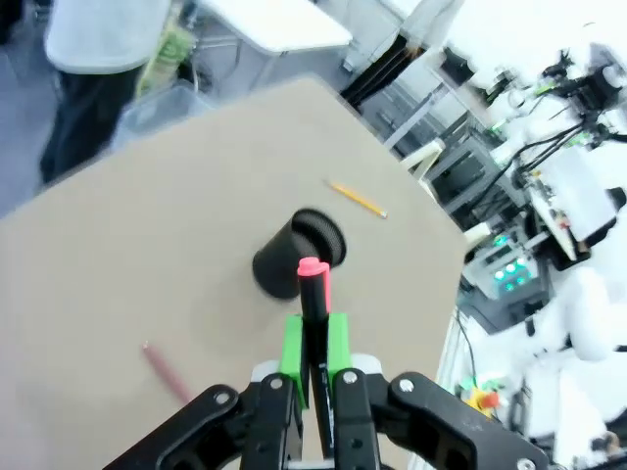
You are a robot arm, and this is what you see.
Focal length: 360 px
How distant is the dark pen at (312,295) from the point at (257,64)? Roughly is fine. 284 centimeters
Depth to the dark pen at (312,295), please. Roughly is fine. 14 centimeters
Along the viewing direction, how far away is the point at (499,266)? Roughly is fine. 260 centimeters
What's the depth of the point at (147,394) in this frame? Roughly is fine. 31 centimeters
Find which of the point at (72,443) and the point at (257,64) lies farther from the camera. the point at (257,64)
